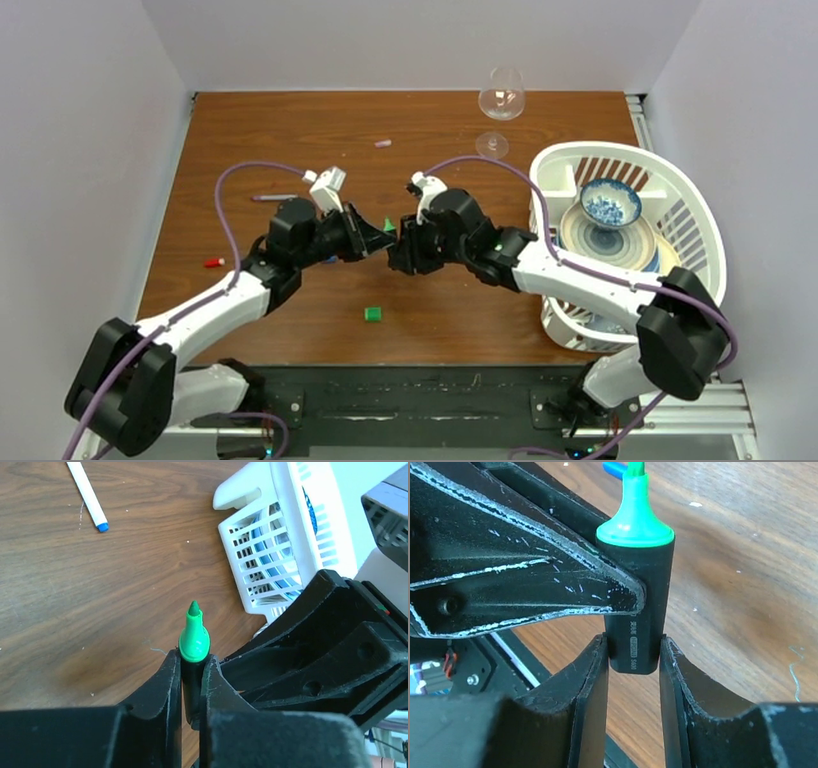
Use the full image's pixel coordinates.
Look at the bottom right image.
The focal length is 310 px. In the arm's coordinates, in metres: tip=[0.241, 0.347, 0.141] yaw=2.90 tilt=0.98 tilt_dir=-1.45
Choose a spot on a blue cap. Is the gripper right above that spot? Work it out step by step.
Blue cap: at (613, 467)
Going straight down, the gripper lands at: (634, 642)
Gap right in the picture ≈ -0.081 m
Gap up in the picture ≈ 0.146 m
Picture right, in the arm's axes = (cos(yaw), sin(yaw)) = (cos(2.90), sin(2.90)) = (-0.971, 0.239)
Picture up, in the arm's axes = (-sin(yaw), cos(yaw)) = (-0.239, -0.971)
Move = gap right × picture right + gap up × picture up = -0.081 × (-0.971, 0.239) + 0.146 × (-0.239, -0.971) = (0.044, -0.161) m
New position = tip + move = (0.241, 0.347) + (0.044, -0.161) = (0.285, 0.186) m
Length of the move = √(0.044² + (-0.161)²) = 0.167 m
Lined up (within 0.02 m)? 0.167 ≥ 0.02, so no
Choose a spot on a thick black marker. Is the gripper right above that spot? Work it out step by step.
Thick black marker: at (654, 580)
Going straight down, the gripper lands at: (634, 642)
Gap right in the picture ≈ 0.020 m
Gap up in the picture ≈ 0.027 m
Picture right, in the arm's axes = (cos(yaw), sin(yaw)) = (cos(2.90), sin(2.90)) = (-0.971, 0.239)
Picture up, in the arm's axes = (-sin(yaw), cos(yaw)) = (-0.239, -0.971)
Move = gap right × picture right + gap up × picture up = 0.020 × (-0.971, 0.239) + 0.027 × (-0.239, -0.971) = (-0.026, -0.021) m
New position = tip + move = (0.241, 0.347) + (-0.026, -0.021) = (0.215, 0.326) m
Length of the move = √((-0.026)² + (-0.021)²) = 0.033 m
Lined up (within 0.02 m)? 0.033 ≥ 0.02, so no
